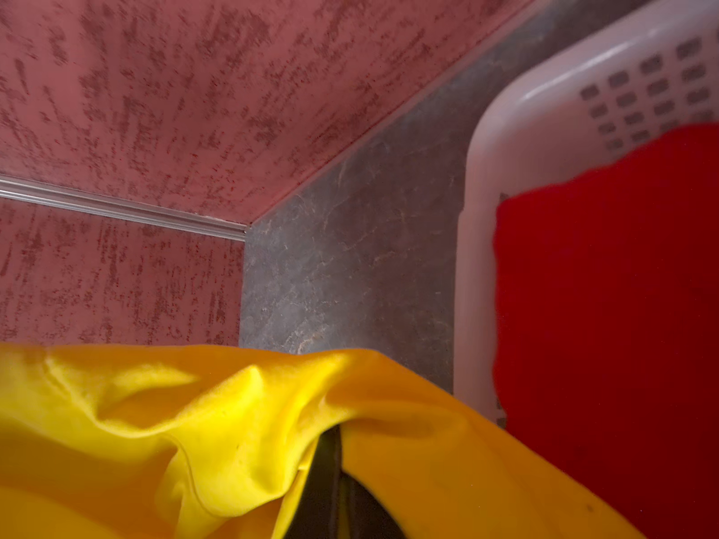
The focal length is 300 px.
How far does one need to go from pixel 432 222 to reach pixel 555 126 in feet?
0.542

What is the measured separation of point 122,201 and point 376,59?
2.130ft

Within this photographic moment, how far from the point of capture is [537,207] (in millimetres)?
137

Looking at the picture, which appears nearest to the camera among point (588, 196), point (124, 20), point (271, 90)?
point (588, 196)

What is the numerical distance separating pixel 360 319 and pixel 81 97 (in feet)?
1.462

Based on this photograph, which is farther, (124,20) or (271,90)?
(271,90)

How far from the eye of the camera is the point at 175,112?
1.275ft

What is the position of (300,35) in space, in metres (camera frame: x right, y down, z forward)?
(-0.060, -0.222, 0.298)

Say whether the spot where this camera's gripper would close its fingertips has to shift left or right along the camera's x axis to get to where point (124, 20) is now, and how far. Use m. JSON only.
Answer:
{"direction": "left", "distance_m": 0.216}

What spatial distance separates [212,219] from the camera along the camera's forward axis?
2.560ft

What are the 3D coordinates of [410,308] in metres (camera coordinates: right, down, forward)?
(0.054, 0.040, 0.334)

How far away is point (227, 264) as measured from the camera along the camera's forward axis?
0.811 meters

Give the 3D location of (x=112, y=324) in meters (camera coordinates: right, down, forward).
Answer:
(-0.548, 0.114, 0.630)

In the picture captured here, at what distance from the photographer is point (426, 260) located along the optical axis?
1.068 ft

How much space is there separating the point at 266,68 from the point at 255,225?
448 millimetres

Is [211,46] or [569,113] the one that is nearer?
[569,113]

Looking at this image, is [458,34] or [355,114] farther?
[355,114]

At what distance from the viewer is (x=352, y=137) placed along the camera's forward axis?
45.2 centimetres

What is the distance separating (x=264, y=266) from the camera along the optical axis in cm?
66.2

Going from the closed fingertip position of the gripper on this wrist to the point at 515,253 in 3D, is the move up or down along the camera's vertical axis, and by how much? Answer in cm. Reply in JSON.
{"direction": "up", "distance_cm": 5.6}

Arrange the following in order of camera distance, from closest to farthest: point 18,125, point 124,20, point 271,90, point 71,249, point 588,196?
point 588,196
point 124,20
point 271,90
point 18,125
point 71,249

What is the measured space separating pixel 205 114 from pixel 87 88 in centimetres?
13.4

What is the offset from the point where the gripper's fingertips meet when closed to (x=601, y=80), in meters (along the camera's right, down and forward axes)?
(0.115, -0.128, 0.046)

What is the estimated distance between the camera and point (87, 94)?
0.352 metres

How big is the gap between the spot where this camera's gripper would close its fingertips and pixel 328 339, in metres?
0.355

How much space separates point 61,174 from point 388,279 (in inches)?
25.68

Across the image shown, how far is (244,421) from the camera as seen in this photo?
0.330ft
